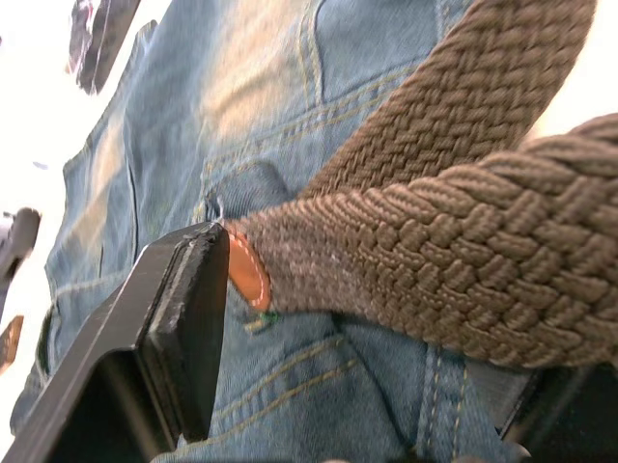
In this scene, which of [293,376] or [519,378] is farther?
[293,376]

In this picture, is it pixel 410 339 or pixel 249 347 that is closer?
pixel 410 339

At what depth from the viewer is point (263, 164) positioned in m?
0.154

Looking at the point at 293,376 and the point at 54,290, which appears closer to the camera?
the point at 293,376

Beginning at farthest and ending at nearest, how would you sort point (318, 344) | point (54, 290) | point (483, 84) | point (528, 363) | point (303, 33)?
point (54, 290) → point (303, 33) → point (318, 344) → point (483, 84) → point (528, 363)

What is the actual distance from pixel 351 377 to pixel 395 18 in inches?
4.45

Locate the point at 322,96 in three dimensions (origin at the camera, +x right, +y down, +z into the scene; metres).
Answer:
(0.005, -0.050, 0.144)

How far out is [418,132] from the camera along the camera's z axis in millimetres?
89

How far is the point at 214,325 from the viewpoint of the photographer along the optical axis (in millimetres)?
74

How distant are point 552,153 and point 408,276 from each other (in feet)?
0.100

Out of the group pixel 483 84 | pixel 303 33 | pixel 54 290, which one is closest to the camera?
pixel 483 84

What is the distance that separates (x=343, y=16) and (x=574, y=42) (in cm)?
8.6

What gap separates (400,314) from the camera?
0.267 feet

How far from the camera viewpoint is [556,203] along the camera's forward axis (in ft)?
0.181

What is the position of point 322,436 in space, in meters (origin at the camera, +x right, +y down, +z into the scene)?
(0.004, 0.057, 0.104)

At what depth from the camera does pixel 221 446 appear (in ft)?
0.419

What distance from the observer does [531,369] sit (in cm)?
6.2

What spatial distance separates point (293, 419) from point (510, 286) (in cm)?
7.9

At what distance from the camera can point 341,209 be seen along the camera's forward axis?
8.5 cm

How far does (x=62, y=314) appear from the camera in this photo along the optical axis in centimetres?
29.9

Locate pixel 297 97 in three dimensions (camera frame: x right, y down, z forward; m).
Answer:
(-0.004, -0.053, 0.154)

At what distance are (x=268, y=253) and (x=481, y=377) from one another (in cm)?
6.6

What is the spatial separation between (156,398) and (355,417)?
0.058m
